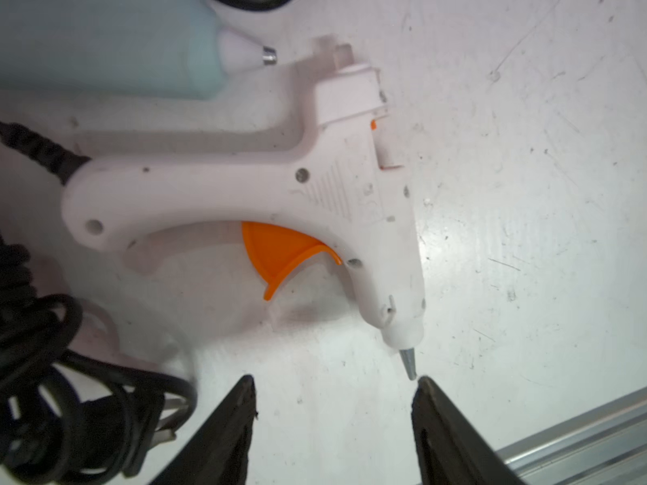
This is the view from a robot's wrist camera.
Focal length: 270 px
Q1. Need to know how much deeper pixel (86, 333) is than pixel (26, 450). Give it in cm. Round it. Don't use digits.
A1. three centimetres

Q2. Need to know how much deeper pixel (191, 410) is than pixel (103, 403). Give it in cm. Round it. Don't use digits.
A2. two centimetres

Q3. How distant is pixel (517, 417) from pixel (191, 410) in cm? Round it. Don't use digits.
A3. eighteen centimetres

Q4. How far does pixel (612, 49) lie from the point of view of this shot in cm? Round it. Don't use digits.
A4. eleven centimetres

Q5. Can you see whether pixel (517, 417) or pixel (118, 265) is farther from the camera?
A5. pixel (517, 417)

